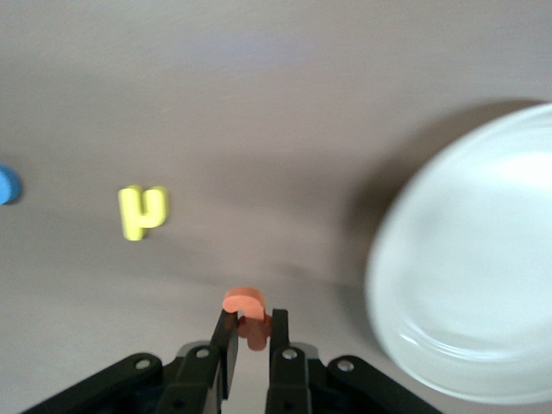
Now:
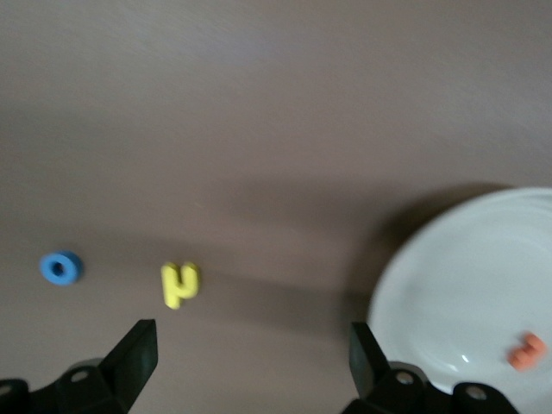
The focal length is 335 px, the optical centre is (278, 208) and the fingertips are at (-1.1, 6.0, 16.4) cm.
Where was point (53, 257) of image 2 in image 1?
out of view
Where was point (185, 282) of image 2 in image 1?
[149, 209]
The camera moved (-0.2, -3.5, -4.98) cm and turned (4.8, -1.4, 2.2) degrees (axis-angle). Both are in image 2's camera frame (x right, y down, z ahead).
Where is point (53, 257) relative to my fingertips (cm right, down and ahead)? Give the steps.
Same point in image 1: out of view, so can't triangulate
Depth ≈ 23.8 cm
Right of the camera ≈ -16.2 cm
Down from the camera ≈ 3.5 cm
Offset = (right, down, depth) - fingertips = (-16.2, 3.5, 23.8) - (-1.1, 6.0, 16.4) = (-15.1, -2.5, 7.4) cm
Between the fingers? no
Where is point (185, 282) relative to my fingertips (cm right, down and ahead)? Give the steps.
Same point in image 1: (149, 209)
Lens distortion: small
With the camera's turn undone = (149, 209) rotated by (-4.8, 1.4, -2.2) degrees = (158, 242)
Disparity in y = 242 - 282 = -40 px
Pixels from centre = 242 - 208 = 34 px
Depth = (focal length × move down - pixels from centre × move ahead) / disparity = (335 × (-3.5) - 34 × (-4.98)) / (-40) = (-1172.5 - (-169.32)) / (-40) = -1003.18 / (-40) = 25.1 cm
Right of the camera = (x - centre x) × depth / focal length = (185 - 278) × 25.1 / 335 = -7.0 cm
Down from the camera = (y - centre y) × depth / focal length = (282 - 208) × 25.1 / 335 = 5.5 cm
Offset = (right, down, depth) - fingertips = (-7.0, 5.5, 25.1) - (-1.1, 6.0, 16.4) = (-5.9, -0.5, 8.7) cm
Between the fingers? no
